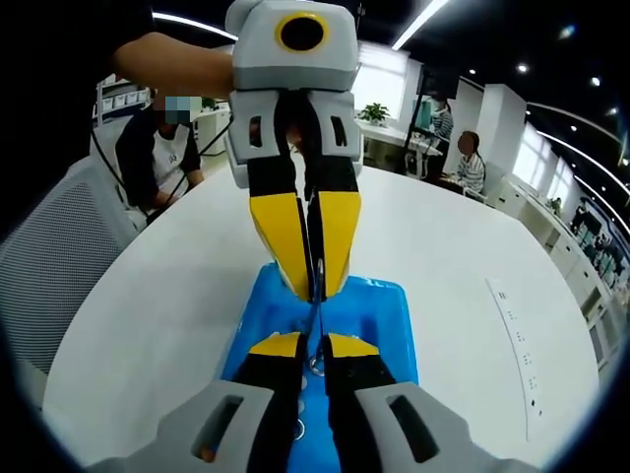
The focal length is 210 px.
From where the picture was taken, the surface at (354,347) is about 0.09 metres away.
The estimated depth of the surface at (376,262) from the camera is 0.27 metres.
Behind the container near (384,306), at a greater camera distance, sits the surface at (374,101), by 3.01 metres.
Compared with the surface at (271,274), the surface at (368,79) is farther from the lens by 2.80 metres.
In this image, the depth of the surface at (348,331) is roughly 0.18 metres.
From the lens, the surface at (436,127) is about 1.40 metres away.
